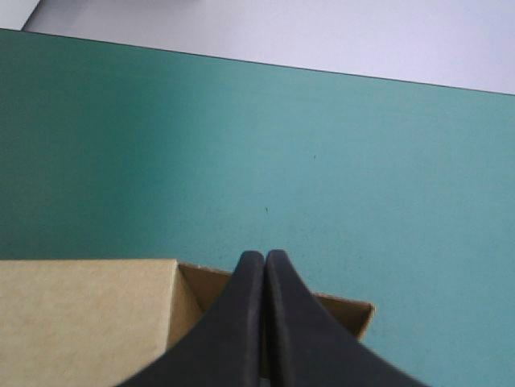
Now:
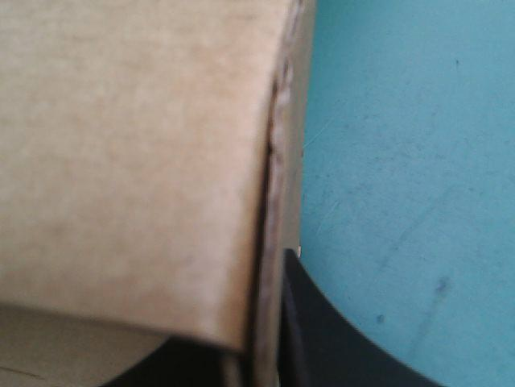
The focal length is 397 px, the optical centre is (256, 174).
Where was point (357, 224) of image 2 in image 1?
hidden
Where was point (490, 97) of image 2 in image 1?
[289, 228]
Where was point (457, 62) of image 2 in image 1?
[267, 209]
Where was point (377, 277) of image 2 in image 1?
hidden
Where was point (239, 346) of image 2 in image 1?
on the gripper
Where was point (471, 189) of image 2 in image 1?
hidden
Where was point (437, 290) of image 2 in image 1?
hidden
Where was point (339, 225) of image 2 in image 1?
hidden
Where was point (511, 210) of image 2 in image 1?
hidden
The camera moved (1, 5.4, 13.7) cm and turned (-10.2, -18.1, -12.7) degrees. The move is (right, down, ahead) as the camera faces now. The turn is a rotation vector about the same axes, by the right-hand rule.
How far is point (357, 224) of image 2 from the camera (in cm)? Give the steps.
Match in image 1: hidden, so can't triangulate
Estimated depth ≈ 23.6 cm
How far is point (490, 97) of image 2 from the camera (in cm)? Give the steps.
Match in image 1: (289, 228)
Lens distortion: small
Corrected for the turn = (289, 228) rotated by (10.2, 18.1, 12.7) degrees = (415, 179)
Shift in y = 179 - 97 = 82 px
Pixels from centre = 179 - 174 = 5 px
Depth = (focal length · move down - pixels from centre · move ahead) / shift = (397 · 5.4 - 5 · 13.7) / 82 = (2143.8 - 68.5) / 82 = 2075.3 / 82 = 25.3 cm
